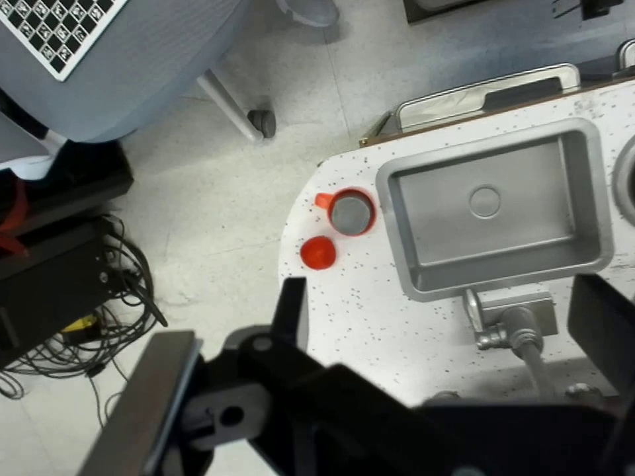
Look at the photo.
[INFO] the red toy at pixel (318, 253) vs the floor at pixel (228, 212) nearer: red toy
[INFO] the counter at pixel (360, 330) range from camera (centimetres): 64.7
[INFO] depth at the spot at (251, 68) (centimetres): 114.3
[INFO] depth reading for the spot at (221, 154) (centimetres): 121.8
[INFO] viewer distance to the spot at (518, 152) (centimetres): 53.9
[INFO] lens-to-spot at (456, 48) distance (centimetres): 100.4
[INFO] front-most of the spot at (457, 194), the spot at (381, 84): spot at (457, 194)
